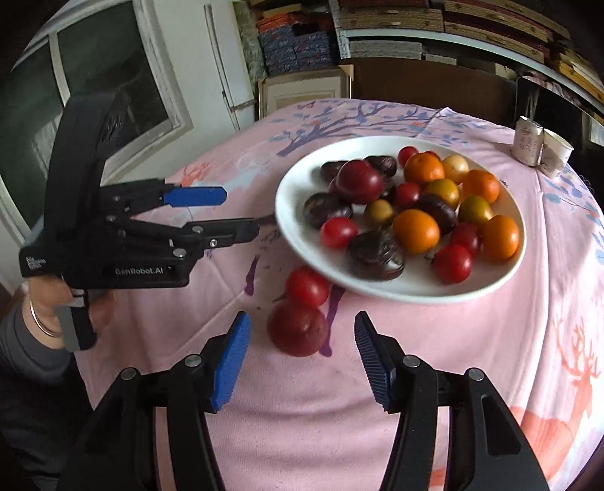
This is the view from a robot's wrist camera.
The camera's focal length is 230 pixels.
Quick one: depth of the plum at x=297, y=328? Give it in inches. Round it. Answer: Its depth is about 5in.
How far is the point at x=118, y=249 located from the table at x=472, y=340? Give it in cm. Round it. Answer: Close to 23cm.
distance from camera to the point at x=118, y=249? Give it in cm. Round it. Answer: Estimated at 9cm.
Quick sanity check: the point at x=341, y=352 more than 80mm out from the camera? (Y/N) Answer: Y
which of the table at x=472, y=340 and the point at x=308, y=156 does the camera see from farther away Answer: My answer is the point at x=308, y=156.
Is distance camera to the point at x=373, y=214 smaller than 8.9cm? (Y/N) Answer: N
